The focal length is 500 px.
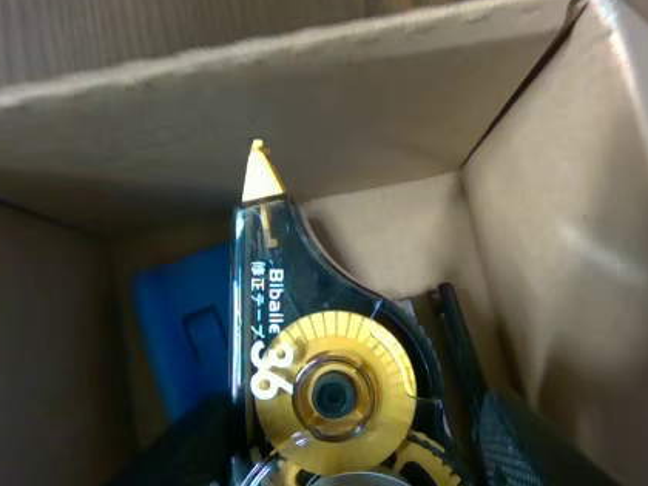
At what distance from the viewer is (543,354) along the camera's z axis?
139mm

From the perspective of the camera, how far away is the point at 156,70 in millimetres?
83

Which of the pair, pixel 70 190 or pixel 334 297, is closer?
pixel 334 297

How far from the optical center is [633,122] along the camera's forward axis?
8.6cm

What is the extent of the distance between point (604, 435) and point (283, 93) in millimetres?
108

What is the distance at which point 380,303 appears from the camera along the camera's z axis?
97mm

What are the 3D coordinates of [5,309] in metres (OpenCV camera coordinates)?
(-0.074, 0.016, 0.123)

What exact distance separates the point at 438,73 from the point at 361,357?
2.26 inches

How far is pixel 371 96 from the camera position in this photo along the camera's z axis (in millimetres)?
104

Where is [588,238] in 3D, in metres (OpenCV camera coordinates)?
(0.059, -0.001, 0.106)

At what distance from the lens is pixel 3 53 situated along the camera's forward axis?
0.646 feet

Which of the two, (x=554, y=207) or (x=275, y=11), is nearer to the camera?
(x=554, y=207)

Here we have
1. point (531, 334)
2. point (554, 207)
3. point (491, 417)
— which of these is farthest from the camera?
point (531, 334)

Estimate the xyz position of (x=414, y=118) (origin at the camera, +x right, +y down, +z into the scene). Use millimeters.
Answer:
(22, -31, 121)

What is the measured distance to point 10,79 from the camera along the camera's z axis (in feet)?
0.641

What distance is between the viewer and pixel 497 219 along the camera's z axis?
15.5 cm

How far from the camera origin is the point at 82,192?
0.429 feet

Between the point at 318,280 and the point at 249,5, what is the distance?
141 mm

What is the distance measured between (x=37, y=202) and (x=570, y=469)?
0.131 meters

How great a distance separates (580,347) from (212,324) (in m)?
0.106

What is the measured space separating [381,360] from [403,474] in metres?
0.020

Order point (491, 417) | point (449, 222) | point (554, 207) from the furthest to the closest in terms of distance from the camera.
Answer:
point (449, 222), point (554, 207), point (491, 417)

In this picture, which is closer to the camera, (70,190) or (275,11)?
(70,190)
